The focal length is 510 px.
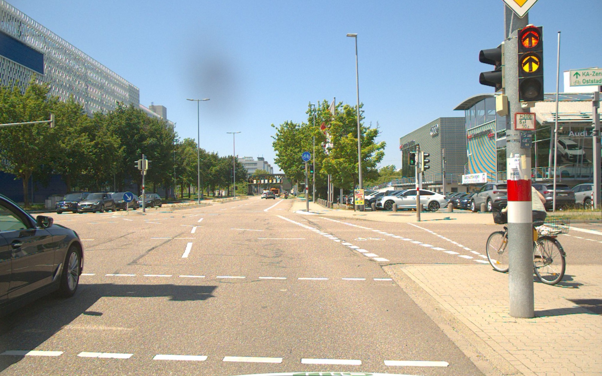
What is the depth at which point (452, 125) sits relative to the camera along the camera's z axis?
75.6 meters

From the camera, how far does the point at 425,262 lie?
33.6ft

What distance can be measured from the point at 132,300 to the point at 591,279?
7128 millimetres

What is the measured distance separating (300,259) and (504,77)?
222 inches

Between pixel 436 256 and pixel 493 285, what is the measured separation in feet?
11.2

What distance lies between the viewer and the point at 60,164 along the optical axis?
215 feet

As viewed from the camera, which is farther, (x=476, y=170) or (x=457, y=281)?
(x=476, y=170)

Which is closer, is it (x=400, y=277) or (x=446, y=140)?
(x=400, y=277)

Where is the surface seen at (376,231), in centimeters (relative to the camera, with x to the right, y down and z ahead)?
(238, 149, 1723)

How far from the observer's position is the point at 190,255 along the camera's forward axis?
440 inches

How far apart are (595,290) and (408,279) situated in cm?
272

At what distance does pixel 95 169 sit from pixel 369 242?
217ft

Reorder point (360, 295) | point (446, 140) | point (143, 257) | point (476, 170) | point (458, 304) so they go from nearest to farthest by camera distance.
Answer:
1. point (458, 304)
2. point (360, 295)
3. point (143, 257)
4. point (476, 170)
5. point (446, 140)

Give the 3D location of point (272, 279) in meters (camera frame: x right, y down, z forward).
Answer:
(-0.54, 1.47, 8.22)

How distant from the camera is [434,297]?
706 cm

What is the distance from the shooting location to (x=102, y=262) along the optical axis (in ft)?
32.8

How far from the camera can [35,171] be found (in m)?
54.9

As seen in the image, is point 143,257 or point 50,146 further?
point 50,146

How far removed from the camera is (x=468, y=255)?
11199 mm

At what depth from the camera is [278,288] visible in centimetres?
758

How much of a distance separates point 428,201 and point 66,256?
28.2 m

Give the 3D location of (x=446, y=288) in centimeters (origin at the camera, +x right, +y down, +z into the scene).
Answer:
(211, 149, 761)

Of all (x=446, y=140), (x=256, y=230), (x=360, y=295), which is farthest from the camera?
(x=446, y=140)
